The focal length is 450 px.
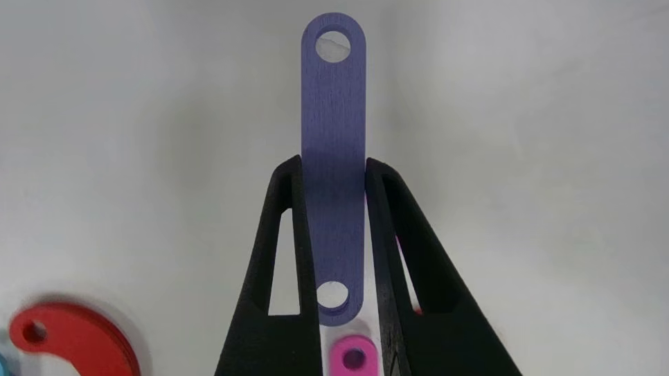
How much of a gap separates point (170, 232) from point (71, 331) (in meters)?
0.055

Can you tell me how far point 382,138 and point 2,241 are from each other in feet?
0.526

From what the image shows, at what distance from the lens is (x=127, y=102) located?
0.562 ft

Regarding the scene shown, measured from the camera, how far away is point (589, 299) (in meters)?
0.199

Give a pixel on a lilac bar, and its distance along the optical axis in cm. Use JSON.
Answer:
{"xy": [332, 99], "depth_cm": 11.9}

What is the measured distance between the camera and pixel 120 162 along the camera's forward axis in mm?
173

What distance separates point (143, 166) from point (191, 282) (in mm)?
51

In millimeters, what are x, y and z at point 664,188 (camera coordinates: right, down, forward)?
(139, 0, 197)

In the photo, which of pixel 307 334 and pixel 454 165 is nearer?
pixel 307 334

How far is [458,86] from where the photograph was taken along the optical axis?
184 mm

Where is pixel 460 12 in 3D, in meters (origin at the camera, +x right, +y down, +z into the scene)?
(0.050, -0.070, 0.181)

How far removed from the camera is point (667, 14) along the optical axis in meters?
0.190

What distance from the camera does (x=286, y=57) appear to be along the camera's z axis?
17.6cm

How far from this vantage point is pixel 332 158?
0.122 metres

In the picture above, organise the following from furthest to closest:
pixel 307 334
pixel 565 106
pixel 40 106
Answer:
pixel 565 106
pixel 40 106
pixel 307 334

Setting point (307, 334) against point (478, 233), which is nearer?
point (307, 334)

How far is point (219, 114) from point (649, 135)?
0.178 meters

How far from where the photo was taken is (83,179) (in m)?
0.172
